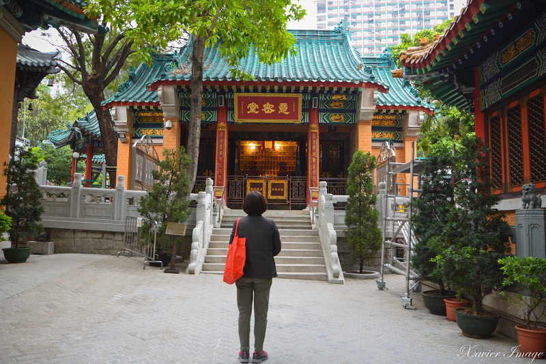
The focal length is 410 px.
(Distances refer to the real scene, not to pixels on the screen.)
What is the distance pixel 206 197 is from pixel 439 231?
6.29 metres

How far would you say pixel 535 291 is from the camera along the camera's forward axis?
4375 millimetres

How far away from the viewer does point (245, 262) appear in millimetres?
4031

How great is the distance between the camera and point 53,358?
13.1ft

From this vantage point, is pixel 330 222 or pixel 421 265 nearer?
pixel 421 265

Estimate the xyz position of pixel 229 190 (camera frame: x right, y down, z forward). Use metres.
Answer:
(-1.58, 0.30, 15.01)

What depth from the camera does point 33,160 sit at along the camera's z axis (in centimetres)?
959

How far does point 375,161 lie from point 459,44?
14.3ft

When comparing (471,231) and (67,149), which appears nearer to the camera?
(471,231)

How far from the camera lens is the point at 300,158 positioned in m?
16.7

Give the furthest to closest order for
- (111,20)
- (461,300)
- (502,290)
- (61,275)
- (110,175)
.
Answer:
(110,175)
(111,20)
(61,275)
(461,300)
(502,290)

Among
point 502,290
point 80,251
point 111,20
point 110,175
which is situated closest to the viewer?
point 502,290

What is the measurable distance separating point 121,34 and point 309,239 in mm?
10194

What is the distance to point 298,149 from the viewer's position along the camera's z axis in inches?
660

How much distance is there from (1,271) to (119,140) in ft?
24.6

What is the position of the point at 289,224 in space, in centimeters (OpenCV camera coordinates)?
(49, 129, 1250)

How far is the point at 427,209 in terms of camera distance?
6.50 m

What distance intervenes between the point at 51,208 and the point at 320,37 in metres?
12.1

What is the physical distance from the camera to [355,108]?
14.6 meters

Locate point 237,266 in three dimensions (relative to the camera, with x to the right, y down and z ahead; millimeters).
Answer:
(-340, 818, 3979)

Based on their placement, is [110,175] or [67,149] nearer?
[110,175]

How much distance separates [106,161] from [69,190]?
429 centimetres

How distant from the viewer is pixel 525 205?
4.79 meters
